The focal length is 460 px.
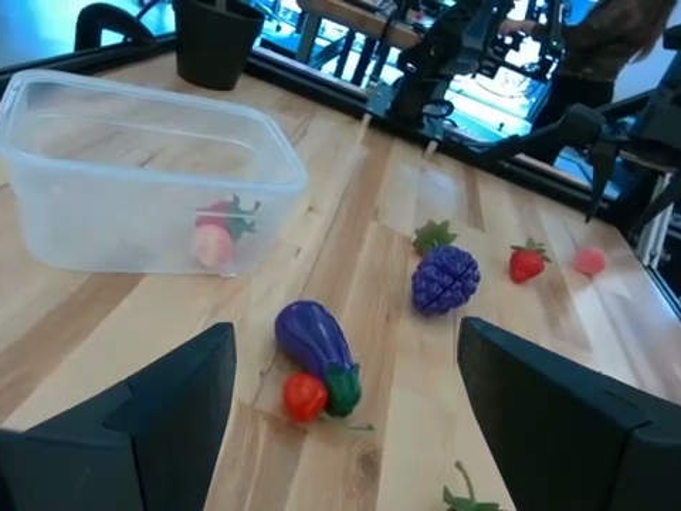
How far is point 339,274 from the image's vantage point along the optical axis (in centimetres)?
37.6

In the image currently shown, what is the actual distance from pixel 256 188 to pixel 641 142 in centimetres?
43.4

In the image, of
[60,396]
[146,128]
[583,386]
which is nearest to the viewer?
[583,386]

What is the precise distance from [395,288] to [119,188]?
23.3cm

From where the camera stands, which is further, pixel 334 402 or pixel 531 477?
pixel 334 402

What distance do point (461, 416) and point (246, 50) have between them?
0.531 metres

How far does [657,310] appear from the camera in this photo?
0.548 m

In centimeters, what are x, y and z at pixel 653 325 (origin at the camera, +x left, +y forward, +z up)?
(-32.9, 50.9, -7.4)

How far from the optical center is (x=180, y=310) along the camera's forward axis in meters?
0.281

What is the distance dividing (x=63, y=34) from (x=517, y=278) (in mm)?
3541

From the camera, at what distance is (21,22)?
9.428ft

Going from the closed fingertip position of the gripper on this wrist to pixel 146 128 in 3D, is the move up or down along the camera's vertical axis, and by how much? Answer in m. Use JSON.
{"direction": "up", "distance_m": 0.115}

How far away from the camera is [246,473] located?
0.713 feet

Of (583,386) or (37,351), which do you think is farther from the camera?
(37,351)

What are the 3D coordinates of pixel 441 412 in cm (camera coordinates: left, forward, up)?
(-6.4, 29.7, -10.0)

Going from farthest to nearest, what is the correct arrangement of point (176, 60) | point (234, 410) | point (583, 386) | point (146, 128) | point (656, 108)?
point (176, 60) → point (656, 108) → point (146, 128) → point (234, 410) → point (583, 386)

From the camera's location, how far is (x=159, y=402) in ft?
0.212

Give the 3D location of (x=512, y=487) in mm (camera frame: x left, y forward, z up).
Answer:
(-32, 87, -43)

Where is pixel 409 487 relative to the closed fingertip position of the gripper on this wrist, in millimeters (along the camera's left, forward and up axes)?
(-35, 136, -103)

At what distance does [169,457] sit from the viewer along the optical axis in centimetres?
6.6

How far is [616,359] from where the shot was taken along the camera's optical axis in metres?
0.424

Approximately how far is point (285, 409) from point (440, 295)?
0.162m

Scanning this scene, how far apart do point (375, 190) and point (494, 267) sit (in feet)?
0.505

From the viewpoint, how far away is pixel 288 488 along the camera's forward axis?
21.9cm

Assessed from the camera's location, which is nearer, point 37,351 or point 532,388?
point 532,388

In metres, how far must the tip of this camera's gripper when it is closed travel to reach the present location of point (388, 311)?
0.253

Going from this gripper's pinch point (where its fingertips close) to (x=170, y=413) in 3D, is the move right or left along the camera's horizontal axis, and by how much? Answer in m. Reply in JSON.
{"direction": "left", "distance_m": 0.026}
